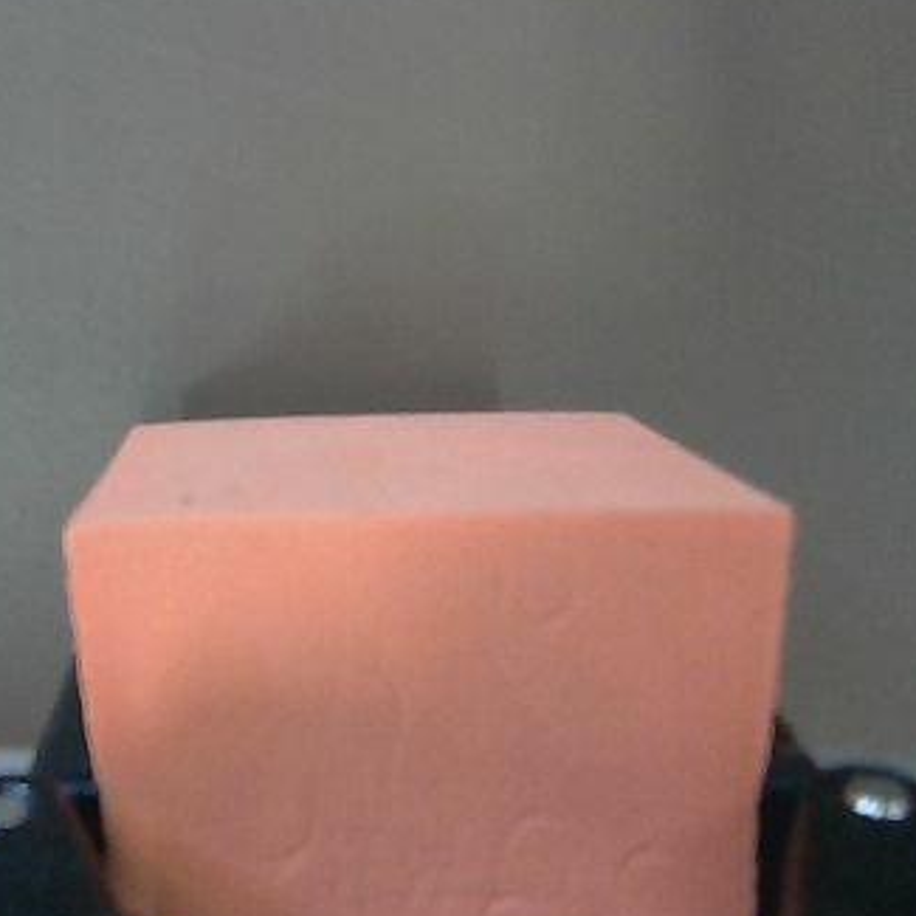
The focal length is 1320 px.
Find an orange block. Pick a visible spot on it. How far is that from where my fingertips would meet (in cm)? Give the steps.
Where the fingertips would meet: at (397, 682), depth ≈ 15.9 cm
Orange block: at (426, 675), depth ≈ 11.3 cm
Forward = object depth − fingertip depth = 11.3 − 15.9 = -4.6 cm
Right of the fingertips ≈ -0.1 cm
Down from the fingertips ≈ -1.2 cm
Total distance = √(forward² + right² + down²) = √((-4.6)² + (-0.1)² + (-1.2)²) = 4.8 cm
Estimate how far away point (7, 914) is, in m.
0.094
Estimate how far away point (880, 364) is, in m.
0.180
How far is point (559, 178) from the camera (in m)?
0.178
